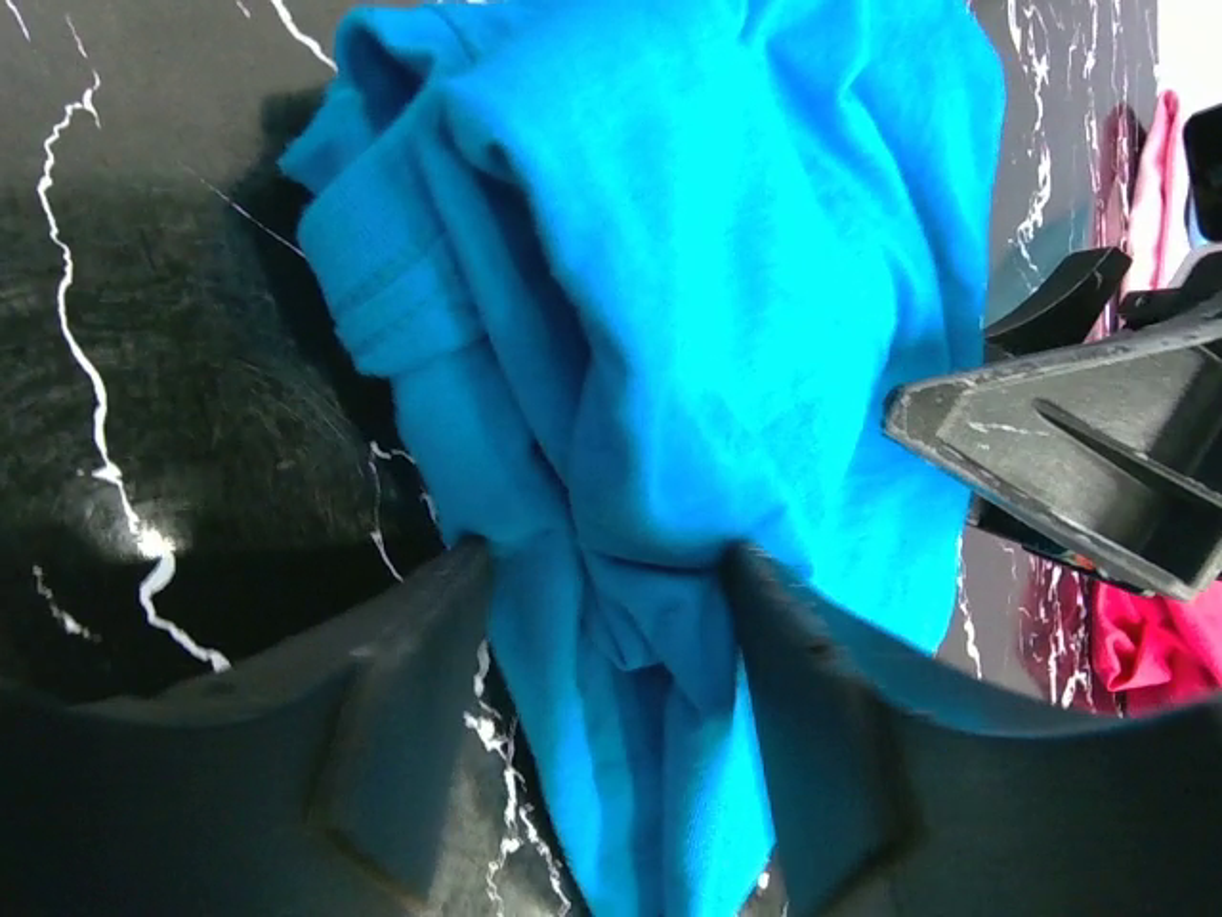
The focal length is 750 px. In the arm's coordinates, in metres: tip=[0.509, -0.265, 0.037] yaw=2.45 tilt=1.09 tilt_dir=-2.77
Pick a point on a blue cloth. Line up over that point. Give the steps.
Blue cloth: at (642, 247)
Going straight down, the gripper lands at: (604, 562)
Error right in the picture ≈ -0.021 m (as if seen from straight overhead; perspective puts the point's pixel right of the landing spot)
Error up in the picture ≈ 0.051 m
Picture right, in the arm's axes = (cos(yaw), sin(yaw)) = (cos(2.45), sin(2.45)) = (-0.770, 0.638)
Picture up, in the arm's axes = (-sin(yaw), cos(yaw)) = (-0.638, -0.770)
Move = error right * picture right + error up * picture up = -0.021 * (-0.770, 0.638) + 0.051 * (-0.638, -0.770) = (-0.016, -0.053) m
Target = tip + move = (0.509, -0.265) + (-0.016, -0.053) = (0.493, -0.318) m
Distance to move = sqrt((-0.016)^2 + (-0.053)^2) = 0.055 m
Lined up already (within 0.02 m)? 0.055 >= 0.02, so no
